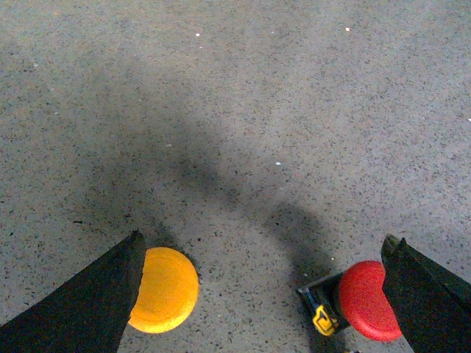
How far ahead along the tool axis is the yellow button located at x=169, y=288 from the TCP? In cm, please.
Estimated 1.8 centimetres.
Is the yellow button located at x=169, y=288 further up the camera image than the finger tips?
No.
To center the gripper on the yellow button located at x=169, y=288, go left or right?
Left.
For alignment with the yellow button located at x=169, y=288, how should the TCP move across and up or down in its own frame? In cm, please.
Move 4.0 centimetres left and 4.5 centimetres down.
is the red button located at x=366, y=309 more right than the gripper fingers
Yes.
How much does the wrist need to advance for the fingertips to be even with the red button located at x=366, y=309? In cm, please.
Roughly 1.6 centimetres ahead of the tips.
